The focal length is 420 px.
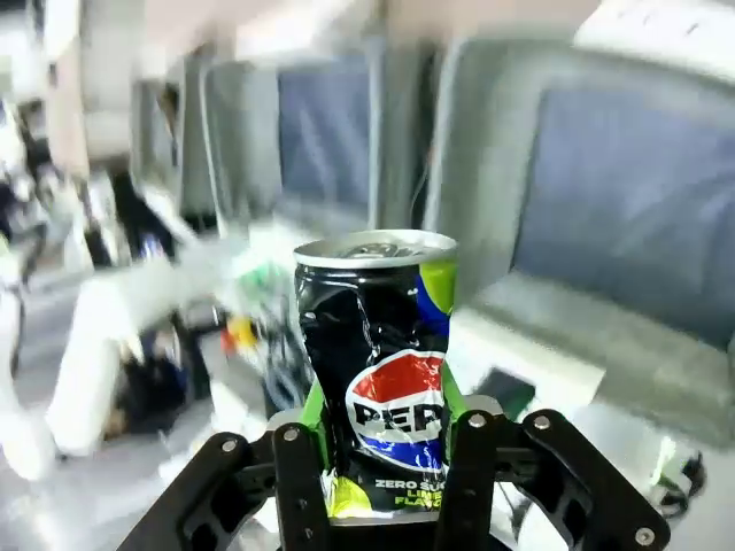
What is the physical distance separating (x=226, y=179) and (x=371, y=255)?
1.520 feet

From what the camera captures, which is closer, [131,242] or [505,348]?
[505,348]

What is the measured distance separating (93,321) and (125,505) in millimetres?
431

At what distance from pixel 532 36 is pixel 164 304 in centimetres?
73.2

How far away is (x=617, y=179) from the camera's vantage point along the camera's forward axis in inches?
11.06

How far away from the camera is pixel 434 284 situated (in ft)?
0.372

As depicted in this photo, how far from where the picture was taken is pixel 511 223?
348 mm

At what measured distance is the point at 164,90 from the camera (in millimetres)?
612

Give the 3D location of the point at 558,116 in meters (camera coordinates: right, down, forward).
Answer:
(0.149, -0.134, 0.295)

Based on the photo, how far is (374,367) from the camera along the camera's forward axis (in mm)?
116

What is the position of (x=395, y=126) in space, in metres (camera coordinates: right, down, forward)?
(0.018, -0.125, 0.316)

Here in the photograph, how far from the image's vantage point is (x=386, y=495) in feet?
0.397

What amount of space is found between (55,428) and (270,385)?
51.4cm

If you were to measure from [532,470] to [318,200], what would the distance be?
44.8 cm

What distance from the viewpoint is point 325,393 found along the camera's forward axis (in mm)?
121

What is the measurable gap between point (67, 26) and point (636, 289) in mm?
1985

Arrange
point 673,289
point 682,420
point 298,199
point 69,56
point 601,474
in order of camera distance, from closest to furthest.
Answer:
point 601,474 < point 682,420 < point 673,289 < point 298,199 < point 69,56

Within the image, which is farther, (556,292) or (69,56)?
(69,56)

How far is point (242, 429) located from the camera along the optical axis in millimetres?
977

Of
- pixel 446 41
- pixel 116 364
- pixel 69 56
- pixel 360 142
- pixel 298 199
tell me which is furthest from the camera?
pixel 69 56

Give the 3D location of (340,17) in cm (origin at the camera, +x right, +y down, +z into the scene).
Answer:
(-2.8, -23.0, 31.0)

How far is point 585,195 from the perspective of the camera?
30.3cm
